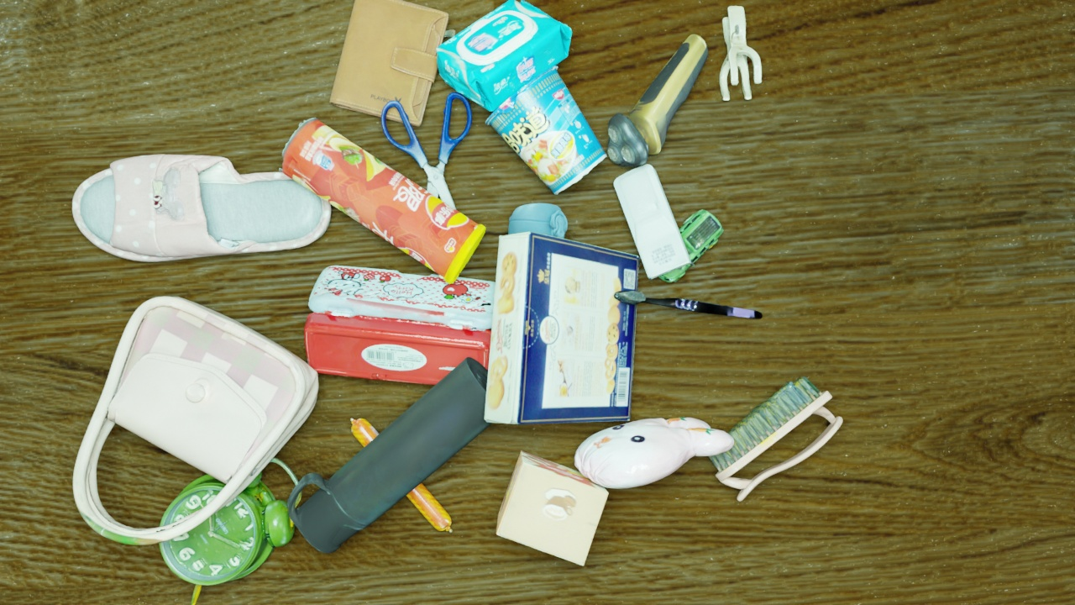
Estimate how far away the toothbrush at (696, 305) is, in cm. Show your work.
Opposite edges: (613, 295), (761, 313)
Actual size across the view: about 16.0 cm
Size in pixels = sqrt((761 - 613)^2 + (313 - 295)^2) = 149 px
Focal length: about 770 px
Distance from the camera = focal length * actual size / size in pixels = 770 * 16.0 / 149 = 82.7 cm
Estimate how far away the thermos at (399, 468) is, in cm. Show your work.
Opposite edges: (296, 527), (486, 383)
Actual size across the view: about 24.1 cm
Size in pixels = sqrt((486 - 296)^2 + (527 - 383)^2) = 238 px
Distance from the camera = focal length * actual size / size in pixels = 770 * 24.1 / 238 = 78.0 cm
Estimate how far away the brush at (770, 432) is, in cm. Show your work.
Opposite edges: (719, 481), (832, 394)
Actual size across the view: about 15.3 cm
Size in pixels = sqrt((832 - 719)^2 + (481 - 394)^2) = 143 px
Distance from the camera = focal length * actual size / size in pixels = 770 * 15.3 / 143 = 82.4 cm
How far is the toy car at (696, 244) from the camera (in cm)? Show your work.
Opposite edges: (658, 278), (717, 218)
Actual size across the view: about 9.3 cm
Size in pixels = sqrt((717 - 658)^2 + (278 - 218)^2) = 84 px
Distance from the camera = focal length * actual size / size in pixels = 770 * 9.3 / 84 = 85.3 cm
